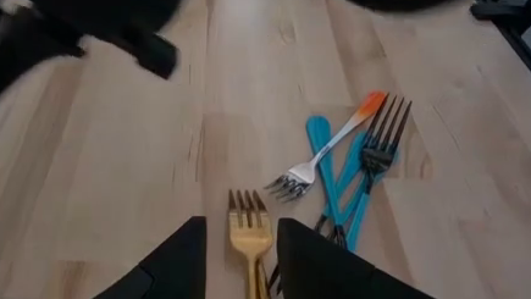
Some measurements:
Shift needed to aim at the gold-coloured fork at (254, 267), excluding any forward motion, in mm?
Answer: Right by 16 millimeters / down by 86 millimeters.
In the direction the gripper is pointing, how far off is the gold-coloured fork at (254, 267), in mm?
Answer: ~114 millimeters.
